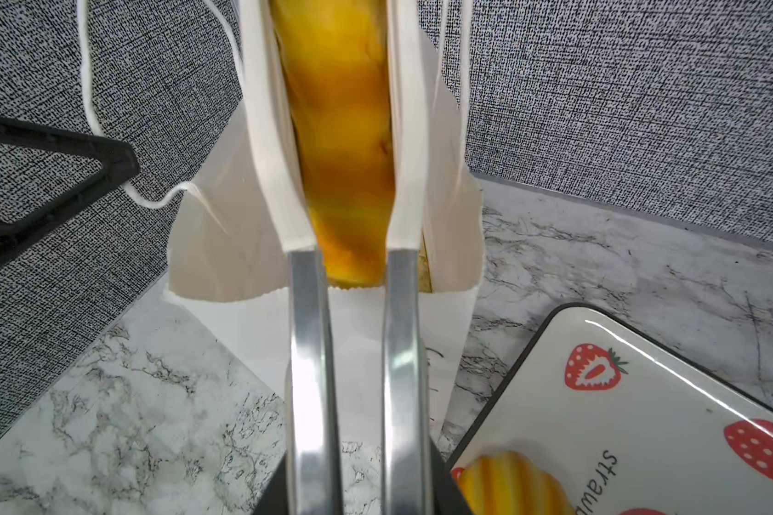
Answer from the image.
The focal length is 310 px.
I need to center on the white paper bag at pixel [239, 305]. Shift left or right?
left
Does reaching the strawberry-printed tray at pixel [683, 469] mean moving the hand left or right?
right
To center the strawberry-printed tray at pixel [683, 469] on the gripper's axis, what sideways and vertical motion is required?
right by 11.2 inches, down by 7.4 inches
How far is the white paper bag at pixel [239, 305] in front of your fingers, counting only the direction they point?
approximately 1.3 inches
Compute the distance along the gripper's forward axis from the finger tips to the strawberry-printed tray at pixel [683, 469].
approximately 4.1 inches
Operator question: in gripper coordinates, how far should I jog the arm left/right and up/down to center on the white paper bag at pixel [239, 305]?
left by 1.8 inches, up by 1.0 inches
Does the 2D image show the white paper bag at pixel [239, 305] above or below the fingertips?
above
